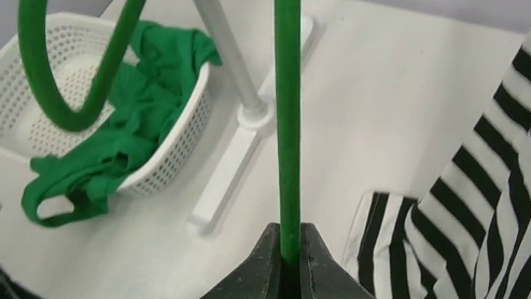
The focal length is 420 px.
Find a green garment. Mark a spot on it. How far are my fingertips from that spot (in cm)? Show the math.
Where the fingertips would meet: pixel (293, 231), depth ≈ 14.9 cm
Green garment: pixel (151, 90), depth ≈ 64.1 cm
Forward = object depth - fingertip depth = 64.1 - 14.9 = 49.2 cm
Right of the fingertips ≈ -22.8 cm
Down from the fingertips ≈ -14.8 cm
Straight-line distance = sqrt(forward^2 + right^2 + down^2) = sqrt(49.2^2 + (-22.8)^2 + (-14.8)^2) = 56.2 cm
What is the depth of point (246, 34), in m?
0.69
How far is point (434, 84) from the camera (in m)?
0.59
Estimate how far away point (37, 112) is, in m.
0.68
